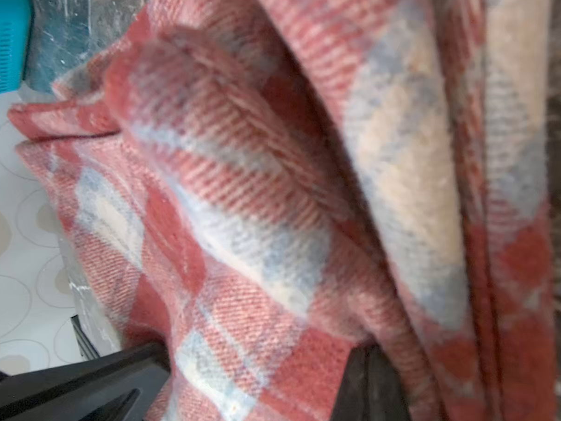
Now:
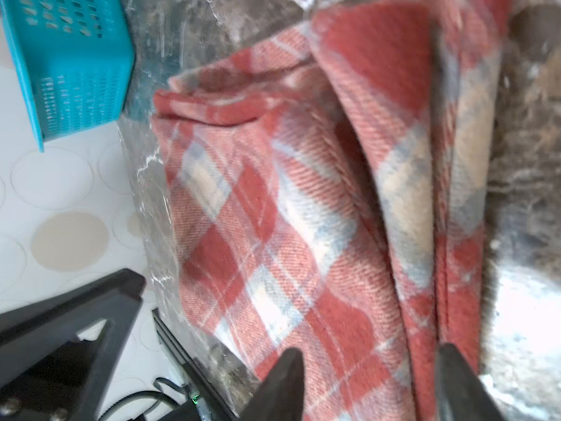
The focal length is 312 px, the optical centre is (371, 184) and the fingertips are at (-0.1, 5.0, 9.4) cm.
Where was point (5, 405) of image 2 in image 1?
out of view
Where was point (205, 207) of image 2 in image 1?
[125, 253]
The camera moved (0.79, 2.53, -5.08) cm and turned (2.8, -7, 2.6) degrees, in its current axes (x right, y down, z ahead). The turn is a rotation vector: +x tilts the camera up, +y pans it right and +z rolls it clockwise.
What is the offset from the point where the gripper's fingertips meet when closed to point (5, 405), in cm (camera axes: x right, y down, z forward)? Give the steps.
In image 1: out of view, so can't triangulate
Depth ≈ 14.8 cm
Right of the camera ≈ -17.5 cm
Down from the camera ≈ 9.8 cm
Offset = (right, down, depth) − fingertips = (-17.5, 9.8, 14.8) − (-0.1, 5.0, 9.4) = (-17.4, 4.8, 5.4) cm
If I closed now, would that point be between the fingertips? no
